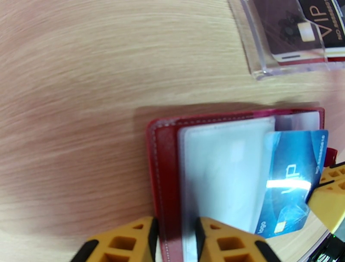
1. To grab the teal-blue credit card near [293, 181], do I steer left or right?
The teal-blue credit card near [293, 181]? right.
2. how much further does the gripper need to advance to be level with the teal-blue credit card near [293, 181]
Approx. 1.3 cm.
